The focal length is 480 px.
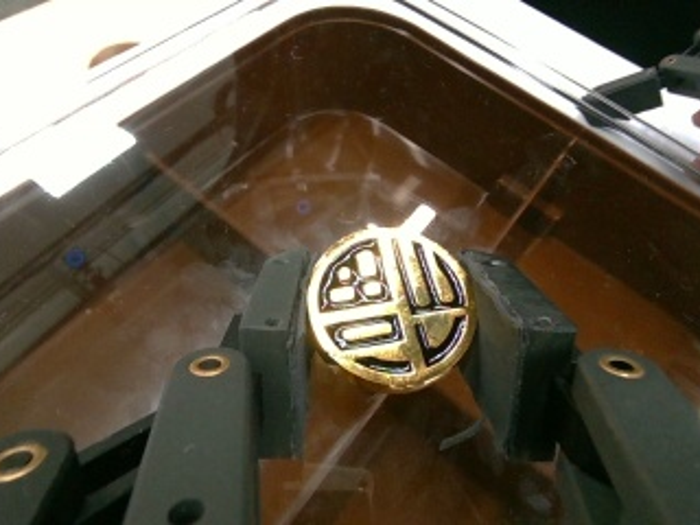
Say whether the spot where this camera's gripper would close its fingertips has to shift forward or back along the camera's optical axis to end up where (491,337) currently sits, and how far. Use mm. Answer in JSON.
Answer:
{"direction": "back", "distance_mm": 29}

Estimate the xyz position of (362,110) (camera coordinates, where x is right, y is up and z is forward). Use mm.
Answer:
(7, 84, 263)

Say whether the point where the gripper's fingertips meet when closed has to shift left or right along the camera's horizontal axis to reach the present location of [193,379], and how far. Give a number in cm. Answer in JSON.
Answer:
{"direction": "left", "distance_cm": 3.0}

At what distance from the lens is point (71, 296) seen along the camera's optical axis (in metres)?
0.191

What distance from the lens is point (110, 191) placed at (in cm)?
18.2

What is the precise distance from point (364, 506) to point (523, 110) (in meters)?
0.174

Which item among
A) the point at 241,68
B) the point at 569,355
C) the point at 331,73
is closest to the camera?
the point at 569,355

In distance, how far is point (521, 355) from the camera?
0.239ft

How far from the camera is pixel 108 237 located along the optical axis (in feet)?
0.628

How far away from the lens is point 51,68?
284 mm

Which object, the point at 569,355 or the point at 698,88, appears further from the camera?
the point at 698,88

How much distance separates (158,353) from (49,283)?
0.163 ft

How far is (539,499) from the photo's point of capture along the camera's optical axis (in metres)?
0.178

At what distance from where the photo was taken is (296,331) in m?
0.080

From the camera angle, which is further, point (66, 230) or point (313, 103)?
point (313, 103)

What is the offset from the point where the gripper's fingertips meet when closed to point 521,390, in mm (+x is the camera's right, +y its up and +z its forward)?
(19, -13, -39)

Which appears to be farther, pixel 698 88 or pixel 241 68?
pixel 698 88

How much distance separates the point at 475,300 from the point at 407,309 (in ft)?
0.043

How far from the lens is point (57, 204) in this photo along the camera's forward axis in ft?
0.547

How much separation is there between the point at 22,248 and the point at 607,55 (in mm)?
363

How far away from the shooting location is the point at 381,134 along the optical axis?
25.9 centimetres

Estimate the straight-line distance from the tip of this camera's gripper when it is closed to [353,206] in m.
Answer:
0.125

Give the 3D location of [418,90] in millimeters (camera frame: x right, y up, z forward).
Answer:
(34, 85, 236)

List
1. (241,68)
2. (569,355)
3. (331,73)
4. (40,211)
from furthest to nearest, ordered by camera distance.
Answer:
(331,73) → (241,68) → (40,211) → (569,355)

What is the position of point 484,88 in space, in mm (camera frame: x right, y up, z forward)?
(60, 78, 213)

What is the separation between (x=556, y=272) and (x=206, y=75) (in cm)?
18.3

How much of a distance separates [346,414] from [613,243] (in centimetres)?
14.5
